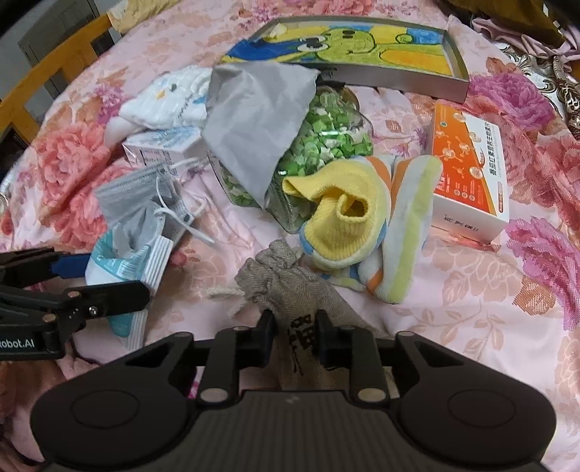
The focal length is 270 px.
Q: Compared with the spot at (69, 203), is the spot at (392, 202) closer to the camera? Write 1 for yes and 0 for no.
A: 1
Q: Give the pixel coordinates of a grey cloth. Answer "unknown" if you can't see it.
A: (253, 120)
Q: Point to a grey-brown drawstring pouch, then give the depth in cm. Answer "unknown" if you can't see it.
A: (290, 286), 14 cm
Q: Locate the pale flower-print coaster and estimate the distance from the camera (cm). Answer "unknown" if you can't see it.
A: unknown
